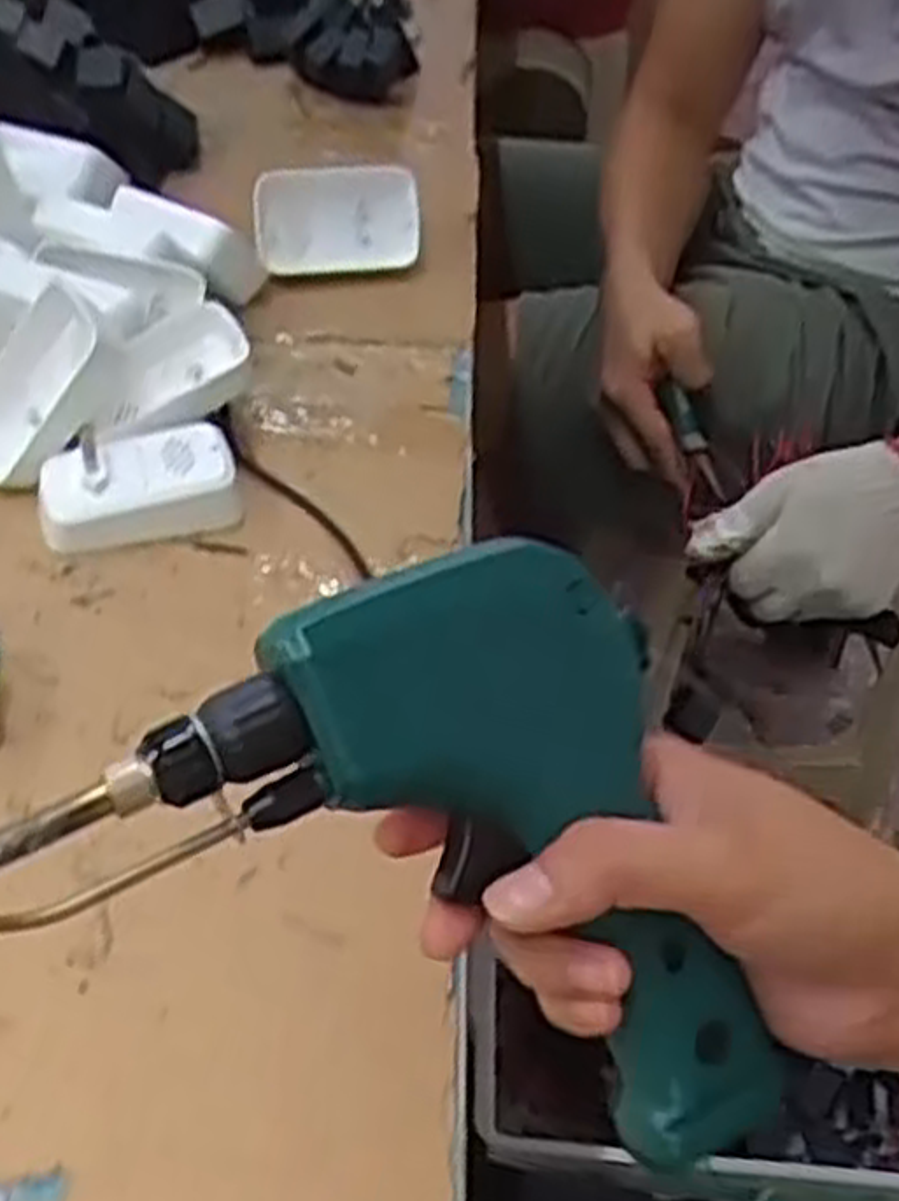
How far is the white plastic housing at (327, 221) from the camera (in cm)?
76.0
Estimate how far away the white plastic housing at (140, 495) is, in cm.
62.5
